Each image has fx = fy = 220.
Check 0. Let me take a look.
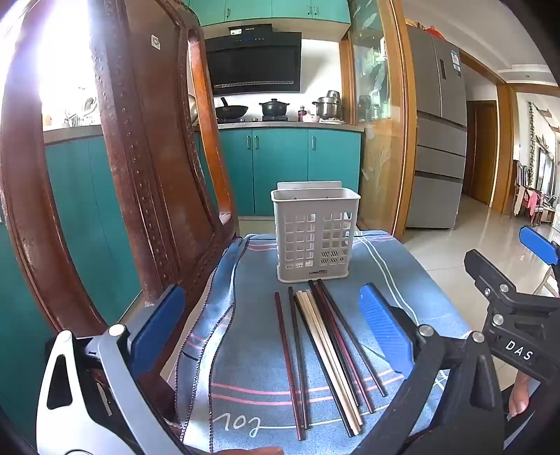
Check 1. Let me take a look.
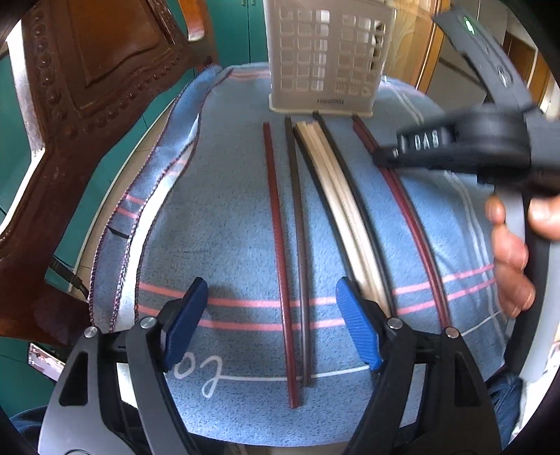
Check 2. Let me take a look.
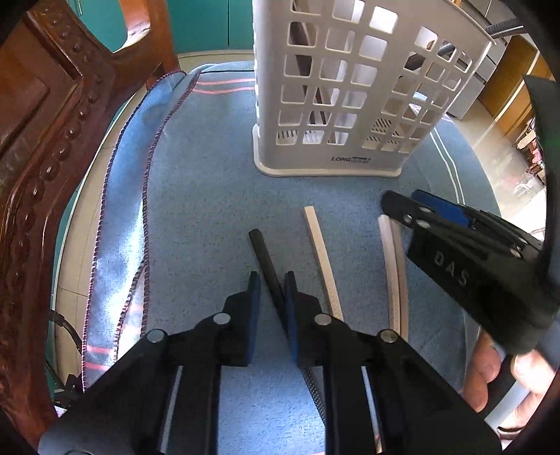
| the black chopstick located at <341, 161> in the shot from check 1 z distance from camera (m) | 0.18 |
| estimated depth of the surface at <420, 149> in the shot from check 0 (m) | 1.29 |
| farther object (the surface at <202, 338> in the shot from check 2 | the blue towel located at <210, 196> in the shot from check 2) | blue towel located at <210, 196> in the shot from check 2 |
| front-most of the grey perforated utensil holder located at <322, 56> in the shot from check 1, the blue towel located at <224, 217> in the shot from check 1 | blue towel |
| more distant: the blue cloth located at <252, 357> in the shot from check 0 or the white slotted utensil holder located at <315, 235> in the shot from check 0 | white slotted utensil holder |
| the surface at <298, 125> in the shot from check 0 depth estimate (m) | 1.44 |
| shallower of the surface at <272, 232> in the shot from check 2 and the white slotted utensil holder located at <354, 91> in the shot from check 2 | white slotted utensil holder located at <354, 91> in the shot from check 2 |
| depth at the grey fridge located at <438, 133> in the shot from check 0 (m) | 1.21 |
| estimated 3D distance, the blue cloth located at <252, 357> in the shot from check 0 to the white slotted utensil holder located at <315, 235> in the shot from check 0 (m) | 0.21 |
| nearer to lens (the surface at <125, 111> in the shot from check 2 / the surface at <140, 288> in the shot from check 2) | surface at <140, 288> in the shot from check 2 |
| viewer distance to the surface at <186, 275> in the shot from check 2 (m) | 0.11 |
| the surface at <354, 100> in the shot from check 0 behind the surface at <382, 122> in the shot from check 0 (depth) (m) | 0.46 |
